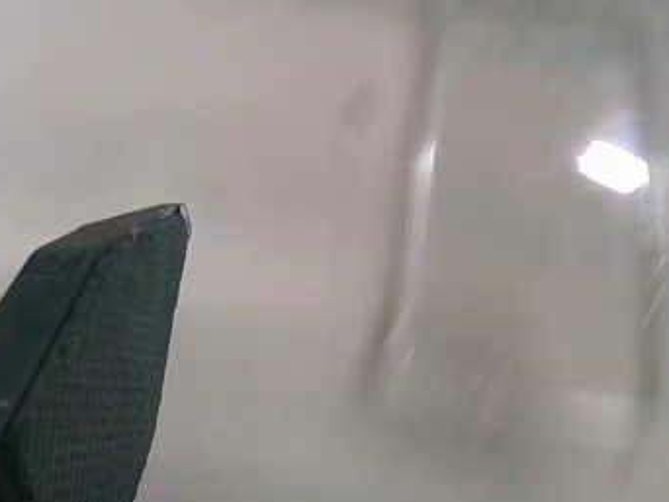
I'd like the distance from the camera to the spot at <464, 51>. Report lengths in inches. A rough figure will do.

I'd estimate 7 inches.

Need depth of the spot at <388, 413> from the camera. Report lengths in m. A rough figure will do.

Depth: 0.15 meters.

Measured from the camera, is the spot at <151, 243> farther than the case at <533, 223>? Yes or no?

No.

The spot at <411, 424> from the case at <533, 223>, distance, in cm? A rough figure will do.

Around 5 centimeters, point to point.

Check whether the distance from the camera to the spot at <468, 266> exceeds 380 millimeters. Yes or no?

No.

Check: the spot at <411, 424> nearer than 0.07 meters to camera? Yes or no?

No.

